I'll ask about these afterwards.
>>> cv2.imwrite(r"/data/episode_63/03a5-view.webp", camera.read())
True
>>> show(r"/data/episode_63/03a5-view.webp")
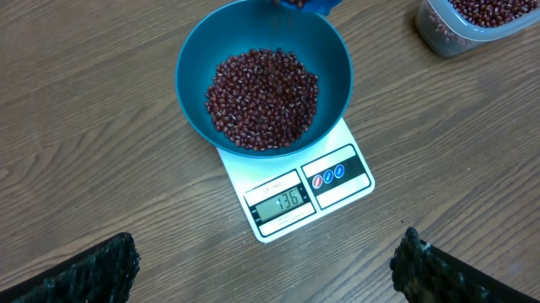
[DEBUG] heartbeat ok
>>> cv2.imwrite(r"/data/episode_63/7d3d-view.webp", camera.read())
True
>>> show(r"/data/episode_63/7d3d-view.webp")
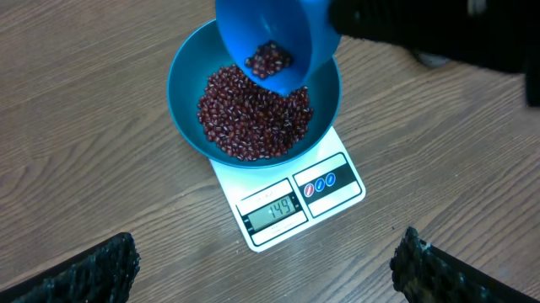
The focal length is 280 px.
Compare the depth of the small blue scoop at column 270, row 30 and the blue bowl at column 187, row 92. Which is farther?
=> The blue bowl.
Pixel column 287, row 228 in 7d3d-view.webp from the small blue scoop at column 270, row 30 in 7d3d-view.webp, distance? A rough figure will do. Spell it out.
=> Eight inches.
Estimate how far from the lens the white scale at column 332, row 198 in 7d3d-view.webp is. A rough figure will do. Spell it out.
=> Thirteen inches.
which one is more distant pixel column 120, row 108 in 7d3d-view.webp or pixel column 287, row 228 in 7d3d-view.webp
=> Pixel column 120, row 108 in 7d3d-view.webp.
